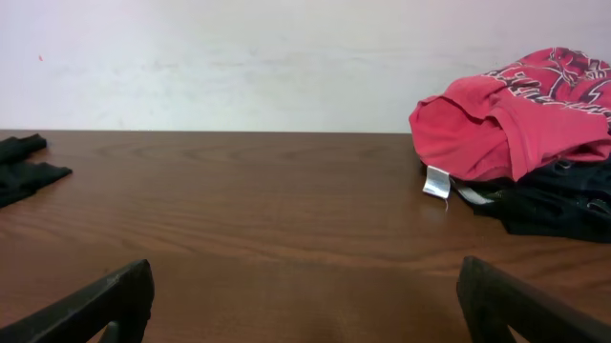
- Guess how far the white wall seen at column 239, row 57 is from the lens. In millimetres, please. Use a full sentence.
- The white wall seen at column 239, row 57 is at a depth of 580 millimetres.
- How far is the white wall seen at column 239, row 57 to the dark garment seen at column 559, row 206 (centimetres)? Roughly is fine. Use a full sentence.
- As the crow flies, the white wall seen at column 239, row 57 to the dark garment seen at column 559, row 206 is 53 centimetres.
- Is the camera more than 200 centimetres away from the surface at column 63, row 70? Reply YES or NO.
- NO
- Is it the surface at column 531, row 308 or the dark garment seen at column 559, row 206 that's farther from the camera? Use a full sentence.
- Between the surface at column 531, row 308 and the dark garment seen at column 559, row 206, the object deeper in the scene is the dark garment seen at column 559, row 206.
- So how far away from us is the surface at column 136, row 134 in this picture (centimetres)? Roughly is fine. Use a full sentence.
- Relative to the camera, the surface at column 136, row 134 sits at a depth of 69 centimetres.
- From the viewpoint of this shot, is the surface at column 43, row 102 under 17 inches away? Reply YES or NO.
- NO
